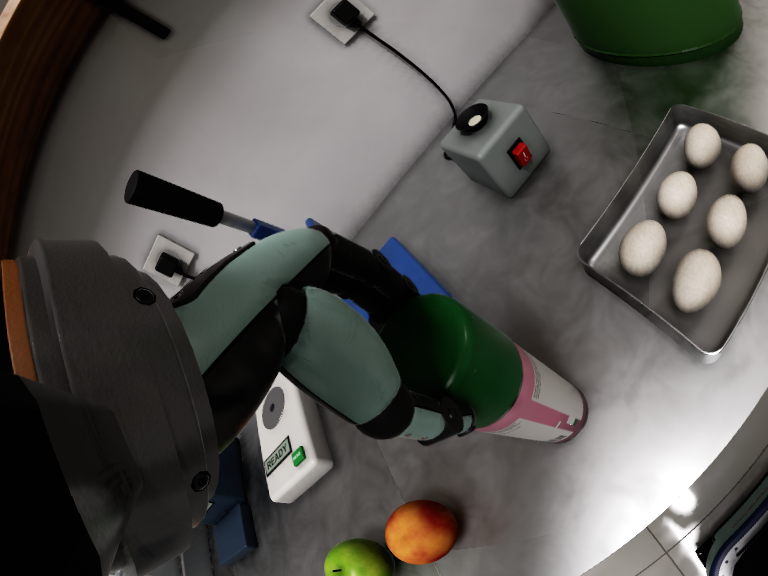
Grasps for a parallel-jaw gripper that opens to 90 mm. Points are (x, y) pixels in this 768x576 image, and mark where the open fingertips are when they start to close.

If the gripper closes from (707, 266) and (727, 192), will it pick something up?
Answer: No

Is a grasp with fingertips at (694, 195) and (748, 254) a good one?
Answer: No

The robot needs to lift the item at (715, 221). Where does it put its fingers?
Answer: [[696, 223], [753, 236]]

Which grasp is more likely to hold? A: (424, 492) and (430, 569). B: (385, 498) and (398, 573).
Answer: A

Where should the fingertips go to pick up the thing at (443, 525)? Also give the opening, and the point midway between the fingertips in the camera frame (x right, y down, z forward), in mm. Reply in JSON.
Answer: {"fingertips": [[419, 490], [434, 571]], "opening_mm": 87, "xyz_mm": [41, 234, 266]}

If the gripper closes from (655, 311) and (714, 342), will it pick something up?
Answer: No

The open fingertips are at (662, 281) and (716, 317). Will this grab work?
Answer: Yes

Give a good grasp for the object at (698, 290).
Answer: [[661, 283], [729, 292]]

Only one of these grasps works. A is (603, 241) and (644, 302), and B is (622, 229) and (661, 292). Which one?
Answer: B

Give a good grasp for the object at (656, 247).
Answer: [[611, 270], [675, 236]]

